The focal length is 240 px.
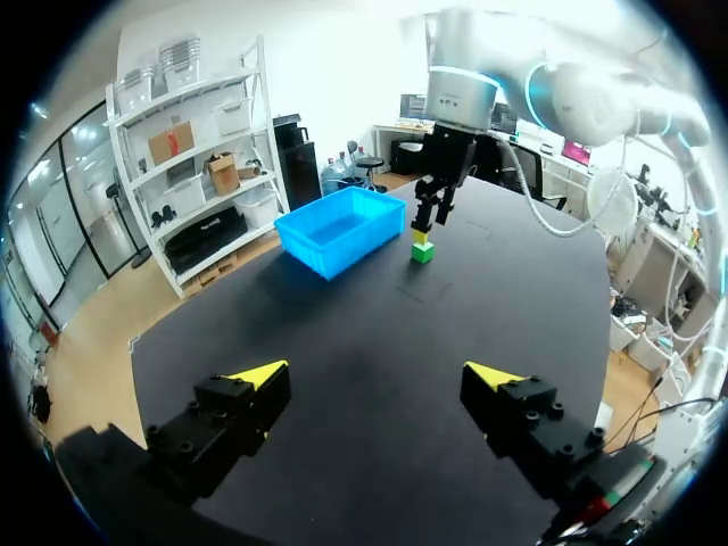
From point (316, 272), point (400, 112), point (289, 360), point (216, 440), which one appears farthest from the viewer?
point (400, 112)

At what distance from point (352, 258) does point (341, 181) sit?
6.147 ft

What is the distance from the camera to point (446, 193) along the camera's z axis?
33.4 centimetres

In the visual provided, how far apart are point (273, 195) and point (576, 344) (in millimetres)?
1956

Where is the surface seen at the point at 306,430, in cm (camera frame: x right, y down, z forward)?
(-7.6, 16.9, 21.9)

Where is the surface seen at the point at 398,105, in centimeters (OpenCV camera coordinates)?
(31.7, -231.6, 258.9)

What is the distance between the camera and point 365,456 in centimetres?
19.7

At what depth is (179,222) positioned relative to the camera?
3.787 feet

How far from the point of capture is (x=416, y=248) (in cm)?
43.1

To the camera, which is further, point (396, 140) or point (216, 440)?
point (396, 140)

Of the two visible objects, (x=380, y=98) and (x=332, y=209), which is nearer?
(x=332, y=209)

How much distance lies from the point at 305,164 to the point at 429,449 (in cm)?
213.5

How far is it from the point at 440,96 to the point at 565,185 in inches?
101.83

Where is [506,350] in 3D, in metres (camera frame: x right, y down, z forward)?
(0.183, 0.101, 0.286)

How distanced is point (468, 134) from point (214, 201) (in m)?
1.616

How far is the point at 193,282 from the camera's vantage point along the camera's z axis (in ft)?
4.858

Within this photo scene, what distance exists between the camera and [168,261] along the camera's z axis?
125.7 centimetres

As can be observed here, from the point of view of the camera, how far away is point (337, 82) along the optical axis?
6.225 feet

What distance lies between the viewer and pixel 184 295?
4.587 ft

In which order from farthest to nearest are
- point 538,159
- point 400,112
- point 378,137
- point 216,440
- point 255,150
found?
point 378,137
point 400,112
point 255,150
point 538,159
point 216,440

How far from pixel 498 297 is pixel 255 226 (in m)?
1.827

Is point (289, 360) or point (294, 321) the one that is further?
point (294, 321)

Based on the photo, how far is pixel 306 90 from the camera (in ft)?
5.691
